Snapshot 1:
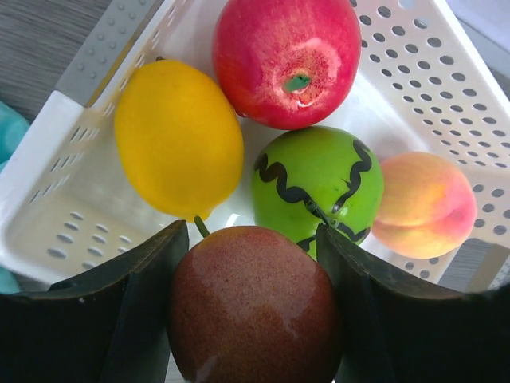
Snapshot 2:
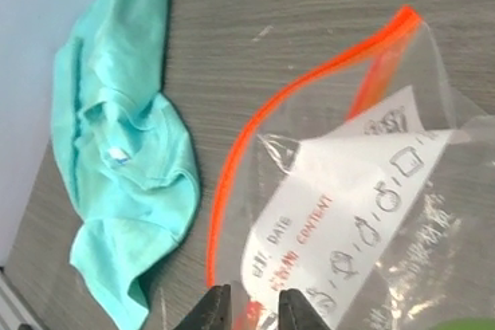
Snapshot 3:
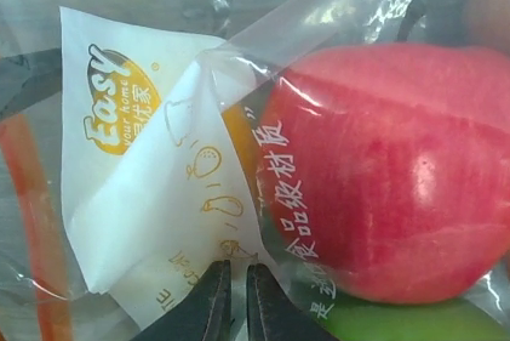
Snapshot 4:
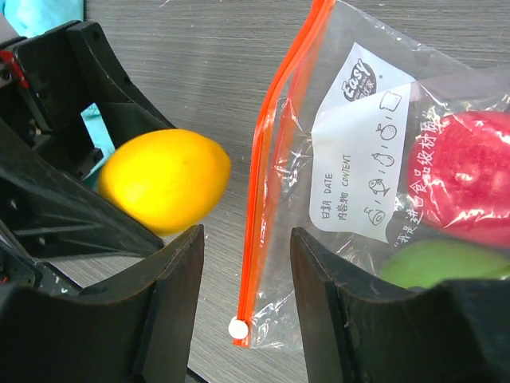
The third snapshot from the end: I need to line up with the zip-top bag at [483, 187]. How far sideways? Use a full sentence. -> The horizontal offset in the image from the tool tip to the zip-top bag at [483, 187] is 125 mm to the right.
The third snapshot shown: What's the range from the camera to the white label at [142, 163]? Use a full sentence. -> From where the picture was taken, the white label at [142, 163] is about 122 mm away.
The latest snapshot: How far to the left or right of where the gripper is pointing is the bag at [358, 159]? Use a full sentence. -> The left/right displacement of the bag at [358, 159] relative to the tool tip is 66 mm to the right.
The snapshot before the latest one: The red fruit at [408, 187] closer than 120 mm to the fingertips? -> yes
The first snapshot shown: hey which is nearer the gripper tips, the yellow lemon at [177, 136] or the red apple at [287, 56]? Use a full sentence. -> Of the yellow lemon at [177, 136] and the red apple at [287, 56], the one the claw is nearest to is the yellow lemon.
